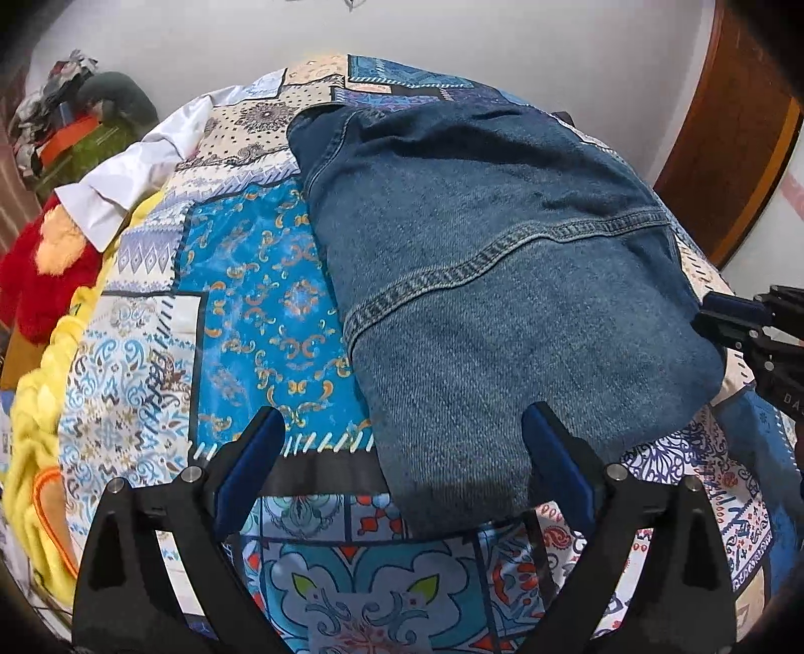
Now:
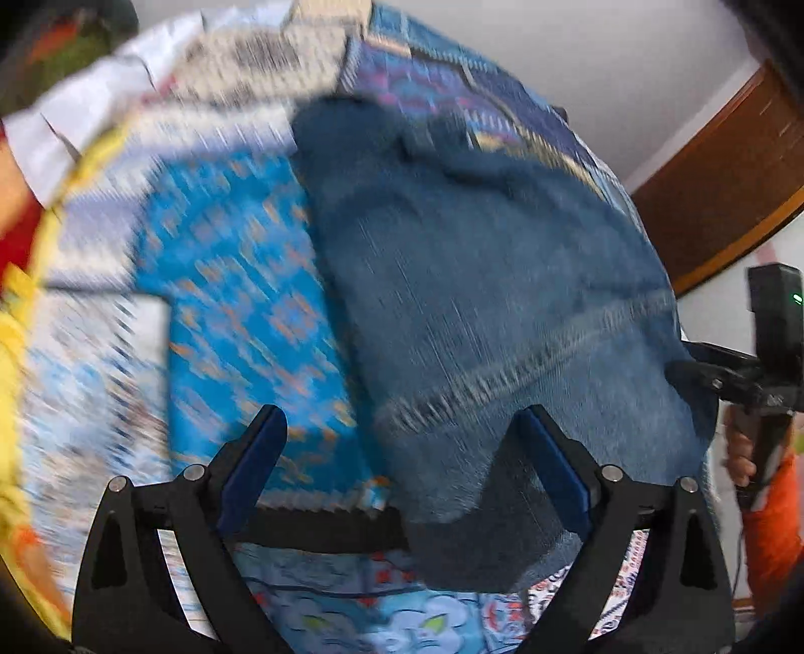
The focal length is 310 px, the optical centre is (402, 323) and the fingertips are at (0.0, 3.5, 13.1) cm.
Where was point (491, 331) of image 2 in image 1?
[436, 242]
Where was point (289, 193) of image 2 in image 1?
[294, 208]
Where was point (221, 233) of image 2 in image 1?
[242, 243]
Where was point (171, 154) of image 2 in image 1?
[199, 196]
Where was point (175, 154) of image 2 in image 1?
[203, 196]
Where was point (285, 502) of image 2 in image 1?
[283, 447]
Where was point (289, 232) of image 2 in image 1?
[296, 236]
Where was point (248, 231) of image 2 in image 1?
[264, 241]
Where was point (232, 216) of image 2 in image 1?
[250, 232]
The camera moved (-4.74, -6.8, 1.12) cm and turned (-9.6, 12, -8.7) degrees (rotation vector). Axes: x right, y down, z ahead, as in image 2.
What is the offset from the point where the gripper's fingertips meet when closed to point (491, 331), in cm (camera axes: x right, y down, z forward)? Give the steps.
In image 1: (436, 242)
Lens distortion: small
Corrected for the turn = (436, 242) rotated by (9.6, -12, 8.7) degrees = (388, 186)
Disparity in y = 186 - 331 = -145 px
Pixels from centre = 186 - 323 = -137 px
Depth = (focal length * move down - pixels from centre * move ahead) / disparity = (310 * (-6.8) - (-137) * 1.12) / (-145) = (-2108 - (-153.44)) / (-145) = -1954.56 / (-145) = 13.5 cm
Right of the camera = (x - centre x) * depth / focal length = (491 - 402) * 13.5 / 310 = 3.9 cm
Down from the camera = (y - centre y) * depth / focal length = (331 - 323) * 13.5 / 310 = 0.3 cm
Offset = (right, down, depth) - fingertips = (3.9, 0.3, 13.5) - (0.0, 3.5, 13.1) = (3.9, -3.2, 0.4) cm
Between the fingers? no
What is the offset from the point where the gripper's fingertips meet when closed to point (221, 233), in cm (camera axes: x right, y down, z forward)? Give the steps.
In image 1: (242, 243)
Lens distortion: large, but it has little effect on this depth
Corrected for the turn = (242, 243) rotated by (9.6, -12, 8.7) degrees = (154, 132)
Disparity in y = 132 - 233 = -101 px
Pixels from centre = 132 - 323 = -191 px
Depth = (focal length * move down - pixels from centre * move ahead) / disparity = (310 * (-6.8) - (-191) * 1.12) / (-101) = (-2108 - (-213.92)) / (-101) = -1894.08 / (-101) = 18.8 cm
Right of the camera ~ -13.0 cm
Down from the camera ~ -6.5 cm
Offset = (right, down, depth) - fingertips = (-13.0, -6.5, 18.8) - (0.0, 3.5, 13.1) = (-13.0, -10.0, 5.7) cm
Between the fingers? no
